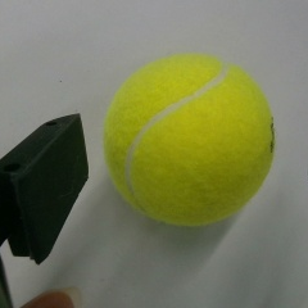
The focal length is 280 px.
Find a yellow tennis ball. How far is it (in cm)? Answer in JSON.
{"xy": [189, 139], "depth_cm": 8.1}
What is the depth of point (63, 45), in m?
0.154
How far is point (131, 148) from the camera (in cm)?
8.8
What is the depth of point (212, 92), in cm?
8.5
